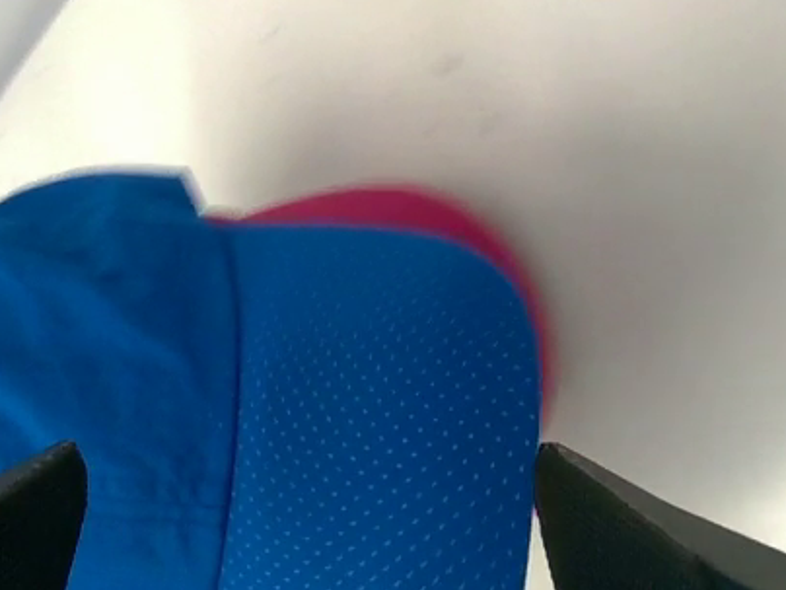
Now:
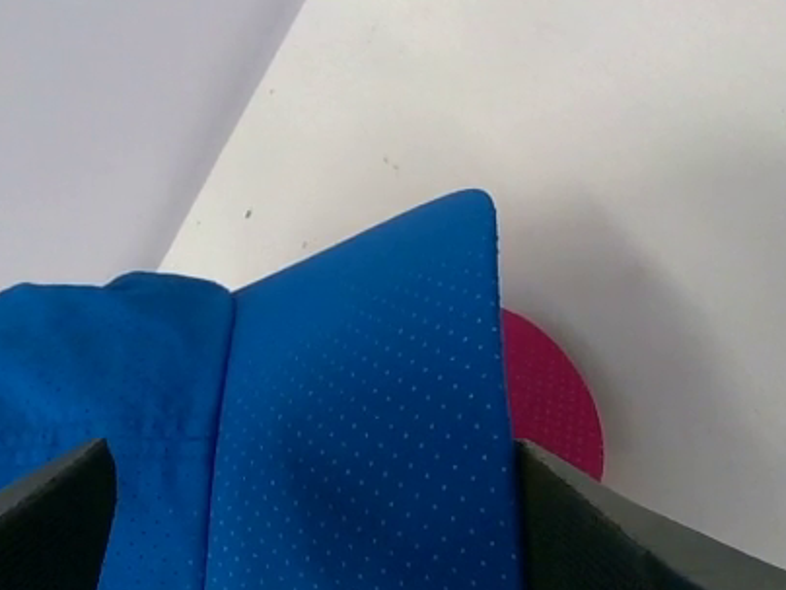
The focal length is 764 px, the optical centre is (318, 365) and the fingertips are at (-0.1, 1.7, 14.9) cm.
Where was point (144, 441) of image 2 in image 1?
[159, 505]
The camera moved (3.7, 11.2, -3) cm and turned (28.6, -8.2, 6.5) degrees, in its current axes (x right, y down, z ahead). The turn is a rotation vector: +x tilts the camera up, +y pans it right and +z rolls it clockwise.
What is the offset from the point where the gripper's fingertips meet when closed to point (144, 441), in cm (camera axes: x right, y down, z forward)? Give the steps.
Same point in image 1: (159, 505)
Lens distortion: small
With the camera's turn undone = (159, 505) rotated by (-28.6, 8.2, -6.5) degrees = (292, 991)
Parallax in y = 991 - 441 = 550 px
Pixels from centre = 991 - 365 = 626 px
Depth = (focal length * move down - pixels from centre * move ahead) / parallax = (764 * 11.2 - 626 * (-3)) / 550 = (8556.8 - (-1878)) / 550 = 10434.8 / 550 = 19.0 cm
Right of the camera = (x - centre x) * depth / focal length = (144 - 318) * 19.0 / 764 = -4.3 cm
Down from the camera = (y - centre y) * depth / focal length = (441 - 365) * 19.0 / 764 = 1.9 cm
From the fingertips = (right, down, depth) - fingertips = (-4.3, 1.9, 19.0) - (-0.1, 1.7, 14.9) = (-4.2, 0.2, 4.1) cm
Is that point where the fingertips would close? no
